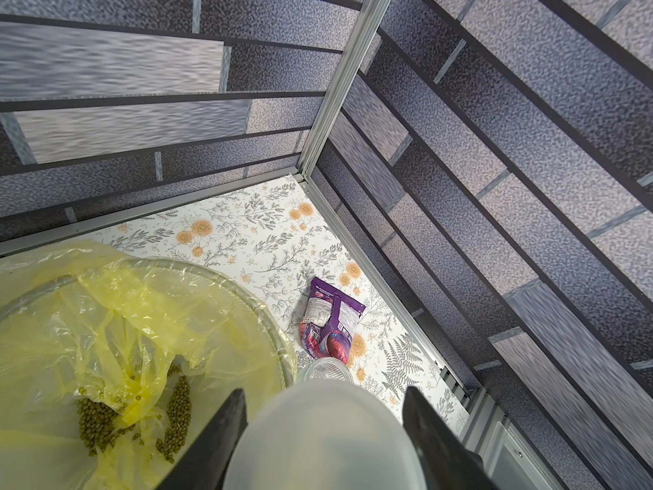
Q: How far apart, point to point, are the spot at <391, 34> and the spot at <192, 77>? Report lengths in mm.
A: Approximately 388 mm.
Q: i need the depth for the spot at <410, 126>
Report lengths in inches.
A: Its depth is about 22.9 in.
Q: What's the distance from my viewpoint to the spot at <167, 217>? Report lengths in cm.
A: The depth is 55.7 cm.
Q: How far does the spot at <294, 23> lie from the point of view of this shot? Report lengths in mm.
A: Roughly 483 mm from the viewpoint.
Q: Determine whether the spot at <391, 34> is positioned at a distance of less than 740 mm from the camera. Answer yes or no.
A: yes
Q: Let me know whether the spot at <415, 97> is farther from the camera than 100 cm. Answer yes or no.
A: no
